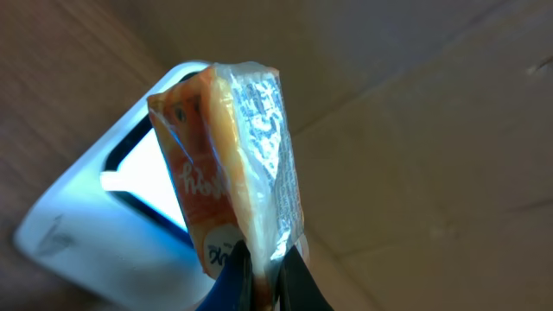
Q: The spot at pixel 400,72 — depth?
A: 19.1 centimeters.
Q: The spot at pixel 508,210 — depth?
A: 20.9 centimeters.
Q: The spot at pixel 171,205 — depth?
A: 13.3 centimeters.
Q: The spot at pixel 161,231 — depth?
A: 13.1 centimeters.
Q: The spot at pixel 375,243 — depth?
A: 27.9 centimeters.
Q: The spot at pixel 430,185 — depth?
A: 22.4 centimeters.
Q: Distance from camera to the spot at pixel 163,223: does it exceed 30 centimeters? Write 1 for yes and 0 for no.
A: 0
